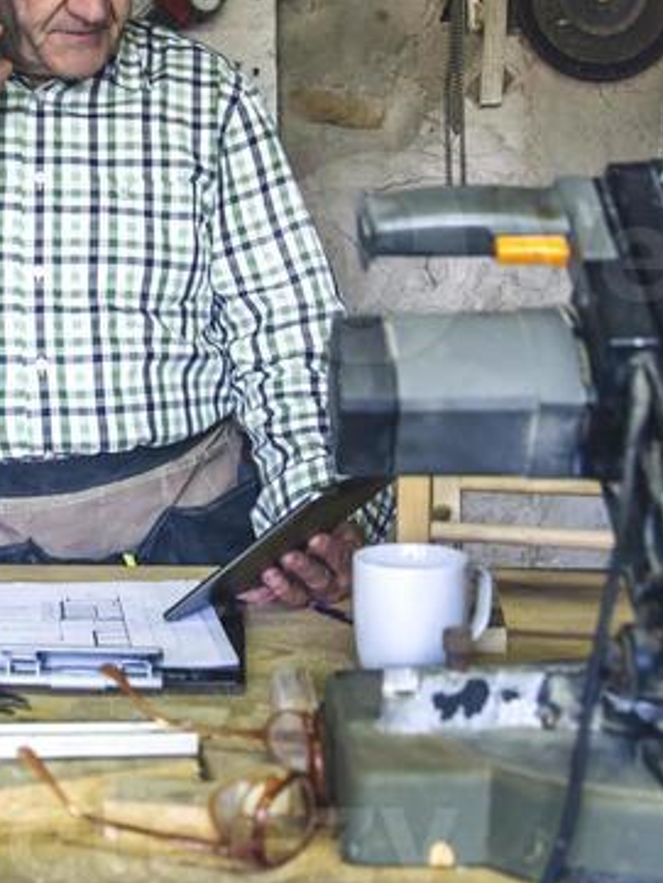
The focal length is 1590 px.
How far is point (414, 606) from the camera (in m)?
1.442
